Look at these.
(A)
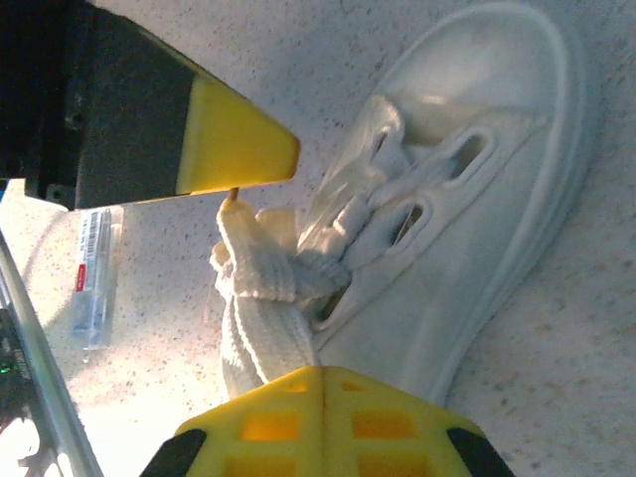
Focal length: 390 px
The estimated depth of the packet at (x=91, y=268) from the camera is 328mm.
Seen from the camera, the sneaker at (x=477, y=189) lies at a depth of 129mm.
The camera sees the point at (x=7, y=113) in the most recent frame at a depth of 112mm.
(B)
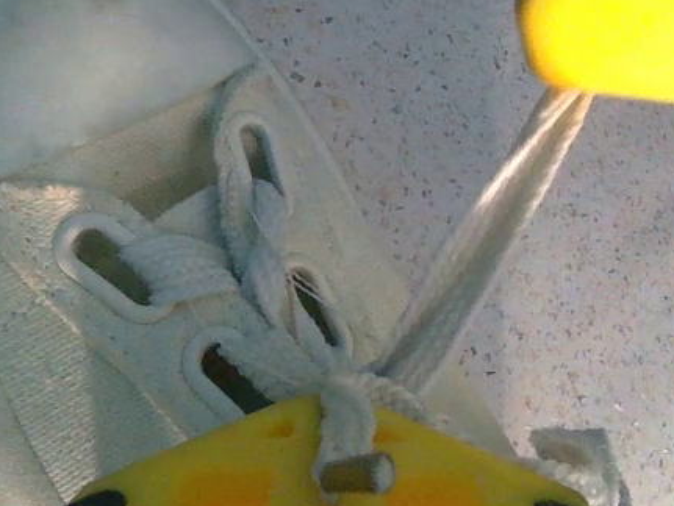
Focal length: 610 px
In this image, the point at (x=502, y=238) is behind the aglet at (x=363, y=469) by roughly 33mm.
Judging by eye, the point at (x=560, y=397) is 229mm from the camera.
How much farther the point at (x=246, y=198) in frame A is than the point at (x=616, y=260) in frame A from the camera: 116mm.
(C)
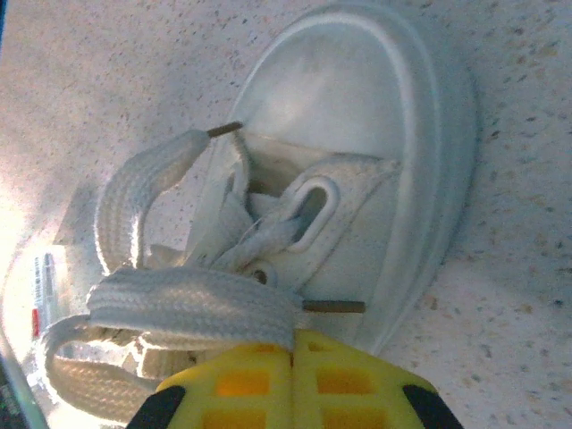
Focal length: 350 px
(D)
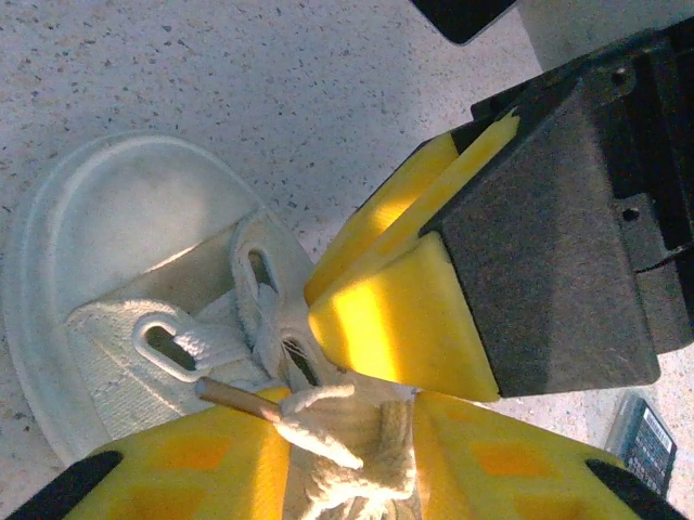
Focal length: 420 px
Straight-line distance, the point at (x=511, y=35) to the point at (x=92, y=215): 412mm.
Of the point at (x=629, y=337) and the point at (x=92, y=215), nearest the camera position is the point at (x=629, y=337).
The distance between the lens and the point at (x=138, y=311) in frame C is 82mm.
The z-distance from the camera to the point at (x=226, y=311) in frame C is 80mm.
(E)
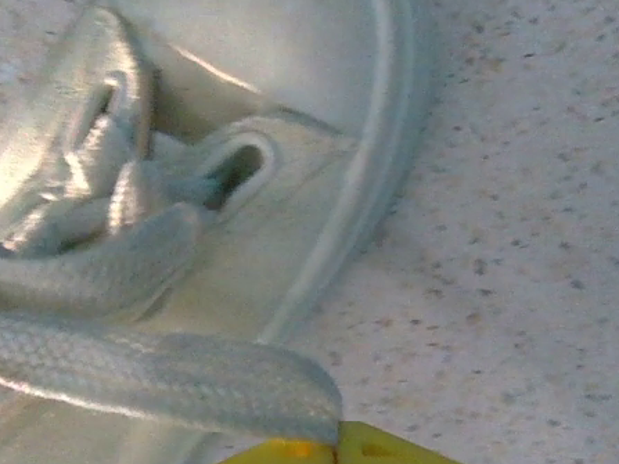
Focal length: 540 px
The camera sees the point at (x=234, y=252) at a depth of 120mm.
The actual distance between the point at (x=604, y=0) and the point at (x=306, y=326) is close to 130mm.
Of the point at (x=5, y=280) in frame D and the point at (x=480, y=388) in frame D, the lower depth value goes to the point at (x=480, y=388) in frame D.
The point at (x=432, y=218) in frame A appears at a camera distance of 131mm.
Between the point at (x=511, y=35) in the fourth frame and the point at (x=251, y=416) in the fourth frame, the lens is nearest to the point at (x=251, y=416) in the fourth frame.
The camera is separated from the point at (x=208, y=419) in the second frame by 100mm.
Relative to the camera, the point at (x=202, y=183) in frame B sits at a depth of 117mm.
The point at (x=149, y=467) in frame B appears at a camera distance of 70mm.
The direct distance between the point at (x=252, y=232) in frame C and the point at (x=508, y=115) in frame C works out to 94mm.
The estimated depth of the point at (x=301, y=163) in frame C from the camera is 107mm.
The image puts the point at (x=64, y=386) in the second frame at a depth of 103mm.
